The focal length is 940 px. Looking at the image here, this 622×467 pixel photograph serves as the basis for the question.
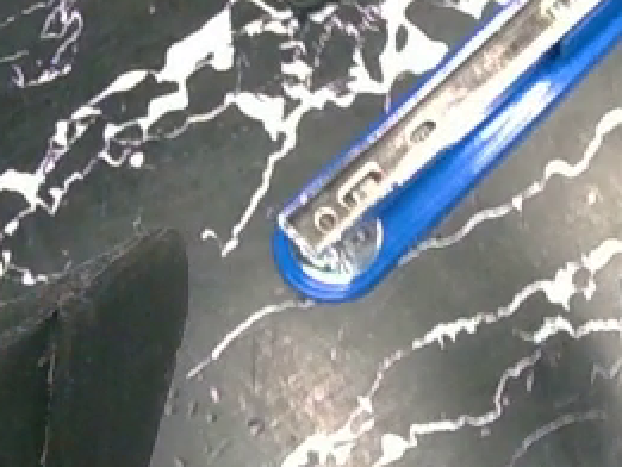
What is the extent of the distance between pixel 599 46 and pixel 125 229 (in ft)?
0.531

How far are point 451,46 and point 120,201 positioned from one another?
0.389ft

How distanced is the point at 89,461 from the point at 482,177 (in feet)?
0.634

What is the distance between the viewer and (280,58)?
0.308 meters

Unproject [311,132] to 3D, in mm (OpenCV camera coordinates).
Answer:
(1, -33, 303)

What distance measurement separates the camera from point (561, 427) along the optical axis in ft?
0.905

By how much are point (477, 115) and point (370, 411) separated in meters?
0.096

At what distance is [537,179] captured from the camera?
11.15 inches

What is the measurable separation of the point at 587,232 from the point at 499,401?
0.188 feet

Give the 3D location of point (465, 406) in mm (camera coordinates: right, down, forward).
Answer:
(47, 52, 284)

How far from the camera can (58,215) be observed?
32.2 cm

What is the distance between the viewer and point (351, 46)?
30.2 cm

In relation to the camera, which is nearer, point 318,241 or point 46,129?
point 318,241

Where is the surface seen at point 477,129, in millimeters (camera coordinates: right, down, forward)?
(49, -31, 273)

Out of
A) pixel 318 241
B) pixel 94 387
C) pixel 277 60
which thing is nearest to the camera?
pixel 94 387

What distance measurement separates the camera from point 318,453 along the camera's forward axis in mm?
294

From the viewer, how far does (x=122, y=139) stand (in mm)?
319

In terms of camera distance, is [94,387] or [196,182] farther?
[196,182]

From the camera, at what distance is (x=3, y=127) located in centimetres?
33.0

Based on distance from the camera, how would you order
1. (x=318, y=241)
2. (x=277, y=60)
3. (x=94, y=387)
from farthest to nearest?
(x=277, y=60) > (x=318, y=241) > (x=94, y=387)

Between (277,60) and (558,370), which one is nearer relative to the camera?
(558,370)

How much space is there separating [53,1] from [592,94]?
185mm

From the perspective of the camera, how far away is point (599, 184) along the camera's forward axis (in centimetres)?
27.8
